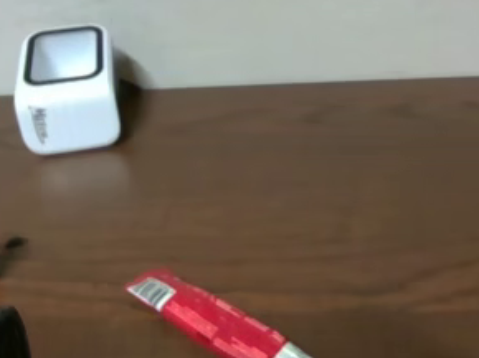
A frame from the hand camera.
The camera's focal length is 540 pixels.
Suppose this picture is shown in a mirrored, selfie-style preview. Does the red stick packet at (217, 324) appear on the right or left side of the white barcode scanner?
left
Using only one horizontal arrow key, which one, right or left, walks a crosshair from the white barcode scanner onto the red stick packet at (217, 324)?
right
